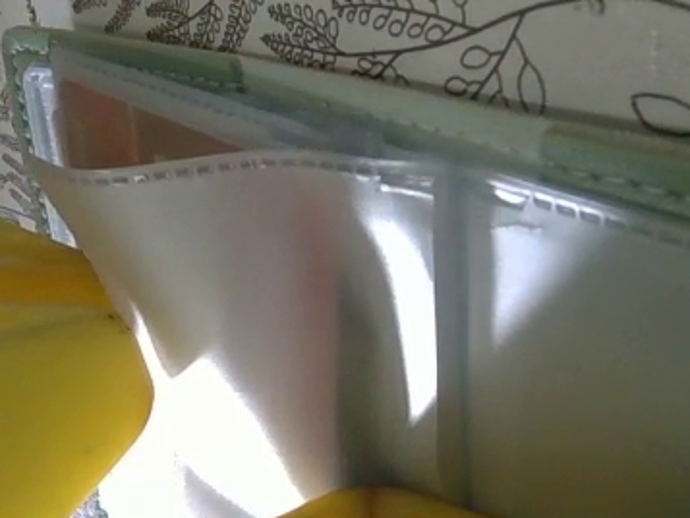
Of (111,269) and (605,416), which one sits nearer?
(605,416)

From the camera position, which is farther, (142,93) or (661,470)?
(142,93)

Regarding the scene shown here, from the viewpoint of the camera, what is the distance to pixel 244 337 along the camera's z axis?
0.097m

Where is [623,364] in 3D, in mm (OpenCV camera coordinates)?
(23, 9, 61)

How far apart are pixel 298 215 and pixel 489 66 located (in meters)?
0.027

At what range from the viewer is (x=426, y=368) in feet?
0.255

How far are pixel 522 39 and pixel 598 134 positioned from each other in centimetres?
1.1

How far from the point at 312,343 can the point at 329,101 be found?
28 mm

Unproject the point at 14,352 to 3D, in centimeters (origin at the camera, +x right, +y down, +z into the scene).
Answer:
(-3.4, 0.9, 7.7)

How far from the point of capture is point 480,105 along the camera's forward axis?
0.223 ft

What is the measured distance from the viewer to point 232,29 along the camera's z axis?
0.093 meters

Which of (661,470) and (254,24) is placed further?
(254,24)

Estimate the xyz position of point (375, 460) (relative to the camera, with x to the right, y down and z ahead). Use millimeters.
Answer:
(4, 24, 89)

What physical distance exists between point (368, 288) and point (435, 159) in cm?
1.7

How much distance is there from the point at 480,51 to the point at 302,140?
2.2 centimetres

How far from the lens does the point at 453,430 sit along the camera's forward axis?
0.078m

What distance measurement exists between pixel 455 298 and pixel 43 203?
113 millimetres

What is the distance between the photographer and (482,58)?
0.068m

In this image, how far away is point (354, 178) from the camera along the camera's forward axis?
0.246 ft

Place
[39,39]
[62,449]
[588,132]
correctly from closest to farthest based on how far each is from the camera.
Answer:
[588,132] < [62,449] < [39,39]

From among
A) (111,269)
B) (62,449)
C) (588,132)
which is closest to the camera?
(588,132)

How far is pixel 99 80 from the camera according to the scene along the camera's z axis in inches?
4.27

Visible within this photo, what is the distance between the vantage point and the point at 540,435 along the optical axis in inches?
2.79
